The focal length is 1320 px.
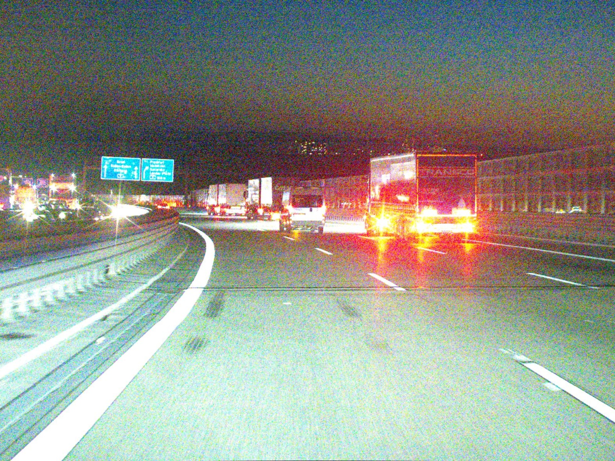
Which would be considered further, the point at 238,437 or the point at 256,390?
the point at 256,390

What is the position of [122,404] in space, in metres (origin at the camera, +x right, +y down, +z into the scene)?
(-1.49, 1.39, 10.60)

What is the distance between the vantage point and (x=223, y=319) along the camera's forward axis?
1930 cm

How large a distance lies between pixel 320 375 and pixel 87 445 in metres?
4.10

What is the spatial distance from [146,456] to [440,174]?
4537cm

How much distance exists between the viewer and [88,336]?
1593 cm

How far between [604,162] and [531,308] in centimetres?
3729

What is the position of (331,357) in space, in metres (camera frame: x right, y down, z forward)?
(0.26, 1.35, 14.14)

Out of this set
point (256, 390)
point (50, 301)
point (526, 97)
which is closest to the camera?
point (256, 390)

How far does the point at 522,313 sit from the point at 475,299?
303 centimetres

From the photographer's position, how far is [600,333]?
56.0 feet

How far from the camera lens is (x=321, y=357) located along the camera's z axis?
14180 mm

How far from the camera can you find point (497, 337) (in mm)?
16558

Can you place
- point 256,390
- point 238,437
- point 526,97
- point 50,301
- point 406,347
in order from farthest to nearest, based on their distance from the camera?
point 526,97, point 50,301, point 406,347, point 256,390, point 238,437

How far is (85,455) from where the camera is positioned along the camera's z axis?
332 inches

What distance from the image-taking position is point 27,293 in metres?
14.8

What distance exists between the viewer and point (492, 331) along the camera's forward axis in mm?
17294

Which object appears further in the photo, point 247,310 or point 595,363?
point 247,310

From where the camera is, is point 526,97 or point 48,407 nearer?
point 48,407

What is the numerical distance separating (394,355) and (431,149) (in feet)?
129

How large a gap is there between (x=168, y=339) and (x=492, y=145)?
38533 mm

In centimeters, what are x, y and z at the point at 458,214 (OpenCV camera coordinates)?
(611, -65, 5328)

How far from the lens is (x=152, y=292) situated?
24.3 m
